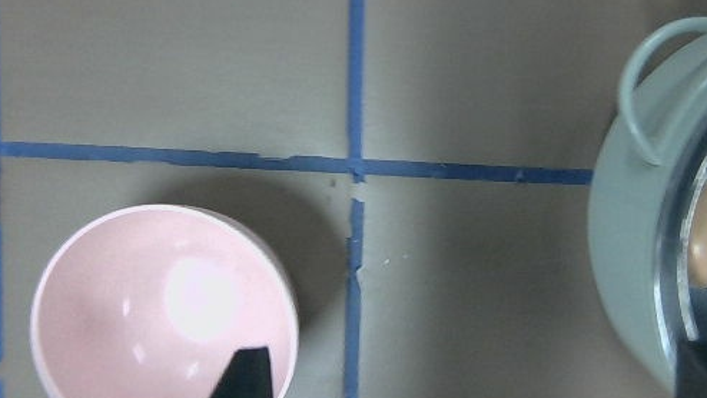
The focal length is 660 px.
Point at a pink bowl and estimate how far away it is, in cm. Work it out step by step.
Location: (150, 297)
Edges: (33, 354), (286, 282)
Size in pixels = √((286 − 33)² + (354 − 282)²) = 263 px
Actual size ≈ 16.4 cm
Distance = focal length × actual size ÷ size in pixels = 660 × 16.4 ÷ 263 = 41.2 cm
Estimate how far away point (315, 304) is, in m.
0.48
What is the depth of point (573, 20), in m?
0.46
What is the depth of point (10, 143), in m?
0.47
